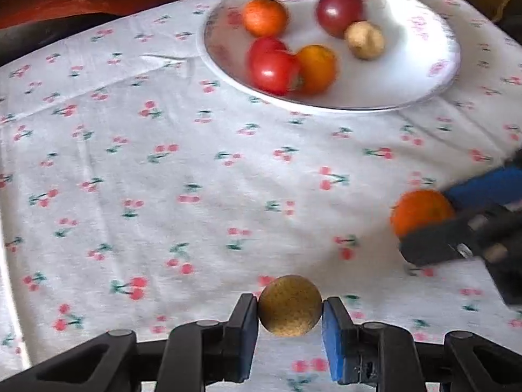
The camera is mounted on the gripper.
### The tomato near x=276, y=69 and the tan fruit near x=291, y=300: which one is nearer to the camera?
tan fruit

